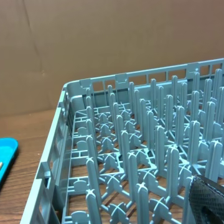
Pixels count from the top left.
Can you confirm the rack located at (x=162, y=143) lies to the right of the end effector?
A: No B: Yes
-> B: Yes
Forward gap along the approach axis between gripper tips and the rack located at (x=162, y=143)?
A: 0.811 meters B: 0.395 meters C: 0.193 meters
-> C: 0.193 meters
